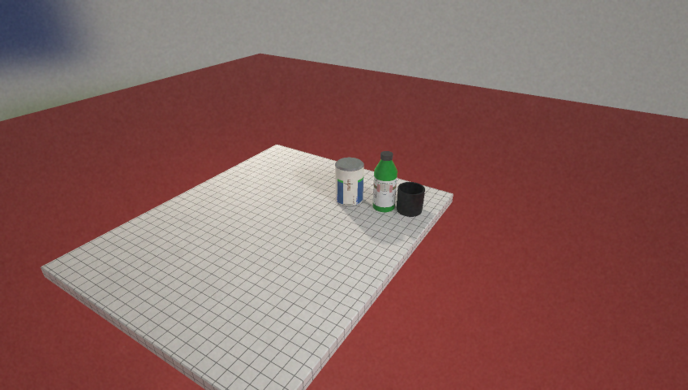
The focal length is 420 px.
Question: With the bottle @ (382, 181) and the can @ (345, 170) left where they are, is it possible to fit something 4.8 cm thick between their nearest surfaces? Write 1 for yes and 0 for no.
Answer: 0

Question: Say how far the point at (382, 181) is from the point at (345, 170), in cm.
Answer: 9.6

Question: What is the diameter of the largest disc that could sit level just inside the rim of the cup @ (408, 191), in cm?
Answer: 5.9

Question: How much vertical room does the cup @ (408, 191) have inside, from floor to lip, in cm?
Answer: 6.2

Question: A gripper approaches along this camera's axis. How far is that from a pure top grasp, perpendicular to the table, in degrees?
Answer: 60

